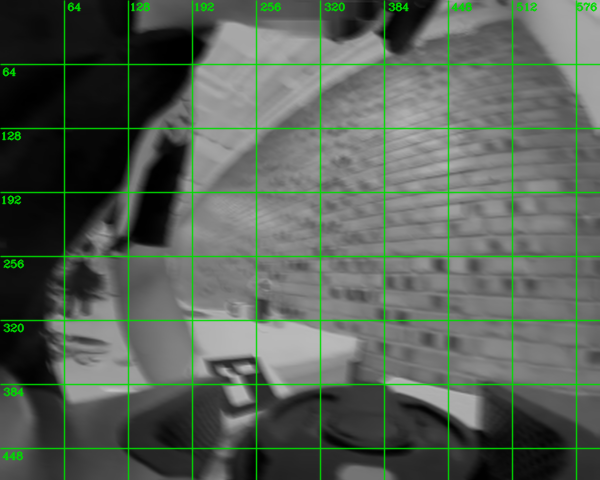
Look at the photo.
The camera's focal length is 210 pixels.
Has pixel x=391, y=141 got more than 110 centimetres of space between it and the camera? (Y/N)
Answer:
N.
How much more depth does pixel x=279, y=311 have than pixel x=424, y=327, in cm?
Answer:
The gap is 57.9 centimetres.
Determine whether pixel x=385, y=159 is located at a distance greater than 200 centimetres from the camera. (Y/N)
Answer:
N.
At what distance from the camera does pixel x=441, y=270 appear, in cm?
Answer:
Approximately 54.2 centimetres.
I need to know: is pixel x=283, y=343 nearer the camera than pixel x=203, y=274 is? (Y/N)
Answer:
Y.
